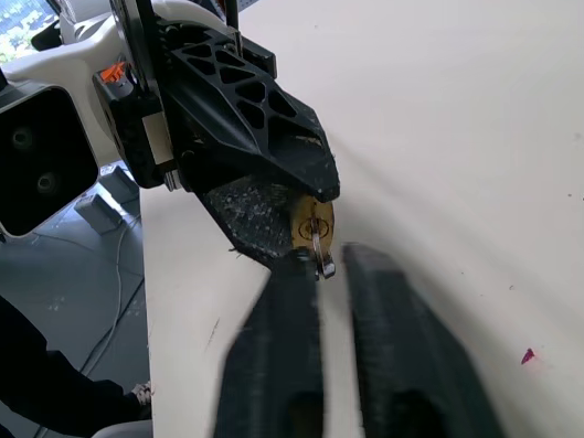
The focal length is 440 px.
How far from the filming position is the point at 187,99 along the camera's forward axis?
130mm

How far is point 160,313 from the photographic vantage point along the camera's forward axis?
0.258 metres

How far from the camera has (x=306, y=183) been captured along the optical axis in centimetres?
10.3

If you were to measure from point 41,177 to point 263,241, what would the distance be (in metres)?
0.079

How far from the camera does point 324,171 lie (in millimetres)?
106

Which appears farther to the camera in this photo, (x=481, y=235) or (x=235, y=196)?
(x=481, y=235)

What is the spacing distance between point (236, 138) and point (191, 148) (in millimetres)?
39

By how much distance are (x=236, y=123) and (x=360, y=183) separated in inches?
6.23

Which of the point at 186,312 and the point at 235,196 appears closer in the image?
the point at 235,196

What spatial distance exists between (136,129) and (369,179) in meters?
0.153

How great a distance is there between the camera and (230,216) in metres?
0.140

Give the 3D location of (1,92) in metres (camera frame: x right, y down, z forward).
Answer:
(-0.094, -0.041, 0.137)

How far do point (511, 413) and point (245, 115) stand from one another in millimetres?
133

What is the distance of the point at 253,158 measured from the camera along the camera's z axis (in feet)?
0.362

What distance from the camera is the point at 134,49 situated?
131 mm

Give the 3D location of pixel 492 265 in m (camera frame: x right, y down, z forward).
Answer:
(0.087, 0.020, 0.189)

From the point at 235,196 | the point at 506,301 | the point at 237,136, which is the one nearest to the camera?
the point at 237,136

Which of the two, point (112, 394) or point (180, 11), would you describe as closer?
point (180, 11)

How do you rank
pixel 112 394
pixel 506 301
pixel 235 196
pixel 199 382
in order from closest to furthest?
pixel 235 196
pixel 506 301
pixel 199 382
pixel 112 394

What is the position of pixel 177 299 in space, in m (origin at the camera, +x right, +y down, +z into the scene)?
(-0.070, 0.049, 0.261)

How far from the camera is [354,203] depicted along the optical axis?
254 millimetres

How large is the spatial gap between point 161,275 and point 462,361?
0.244 meters

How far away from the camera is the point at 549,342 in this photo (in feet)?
0.520
